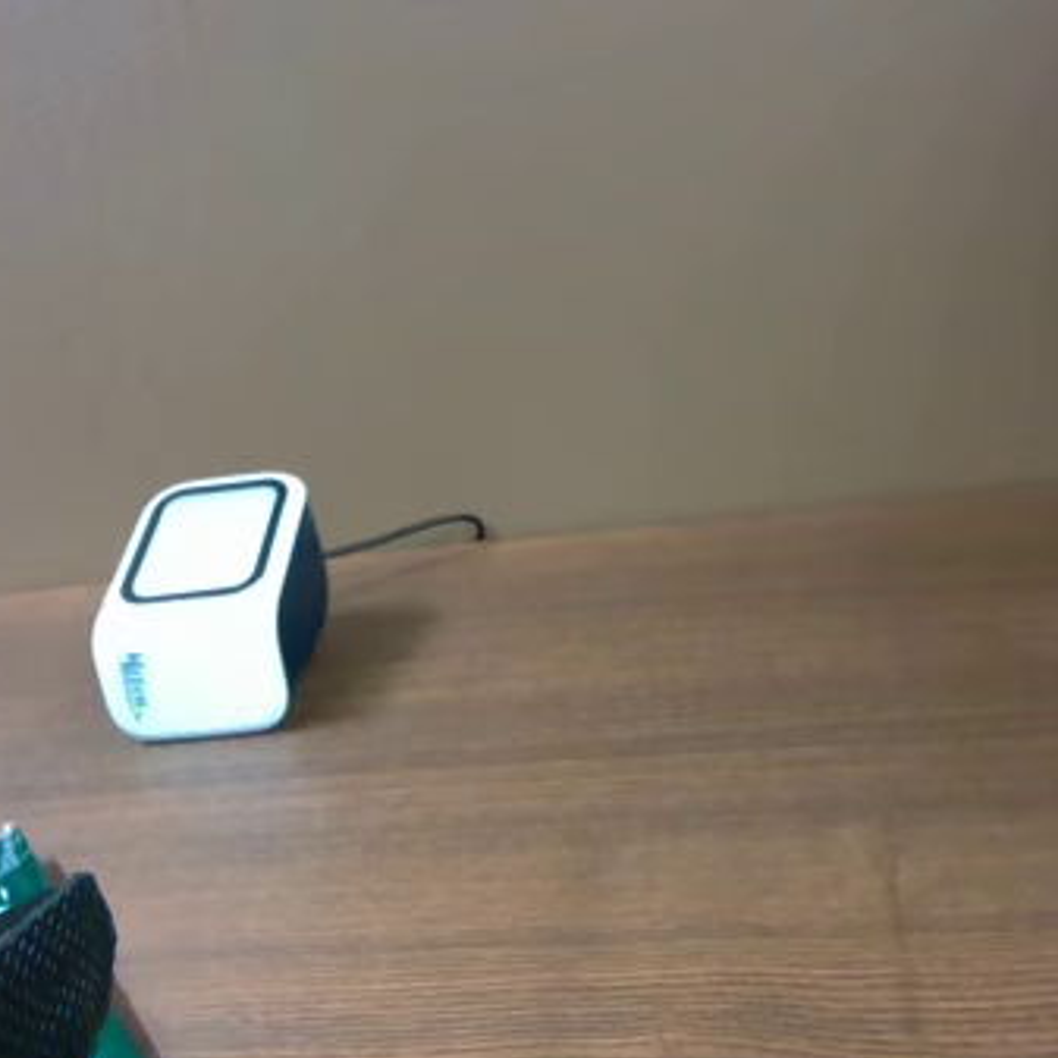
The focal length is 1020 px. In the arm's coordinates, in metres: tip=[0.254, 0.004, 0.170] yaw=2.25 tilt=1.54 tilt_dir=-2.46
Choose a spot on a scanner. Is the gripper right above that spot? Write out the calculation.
Scanner: pixel (208, 607)
Where the gripper would land: below the picture
Error right in the picture ≈ -0.197 m
Error up in the picture ≈ 0.334 m
Picture right, in the arm's axes = (cos(yaw), sin(yaw)) = (cos(2.25), sin(2.25)) = (-0.628, 0.778)
Picture up, in the arm's axes = (-sin(yaw), cos(yaw)) = (-0.778, -0.628)
Move = error right × picture right + error up × picture up = -0.197 × (-0.628, 0.778) + 0.334 × (-0.778, -0.628) = (-0.136, -0.363) m
Goal = tip + move = (0.254, 0.004) + (-0.136, -0.363) = (0.118, -0.359) m
Length of the move = √((-0.136)² + (-0.363)²) = 0.388 m
Lined up (within 0.02 m)? 0.388 ≥ 0.02, so no
